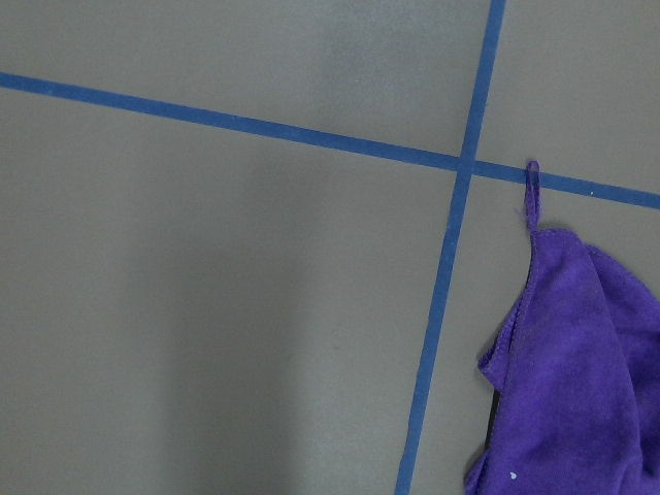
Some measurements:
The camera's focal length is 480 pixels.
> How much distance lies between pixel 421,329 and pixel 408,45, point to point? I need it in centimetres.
19.2 cm
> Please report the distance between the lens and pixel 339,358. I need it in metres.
0.324 m
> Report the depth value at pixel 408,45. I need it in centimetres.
32.1 cm
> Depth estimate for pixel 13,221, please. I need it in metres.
0.321 m
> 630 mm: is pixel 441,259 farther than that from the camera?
no
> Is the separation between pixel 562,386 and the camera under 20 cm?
no
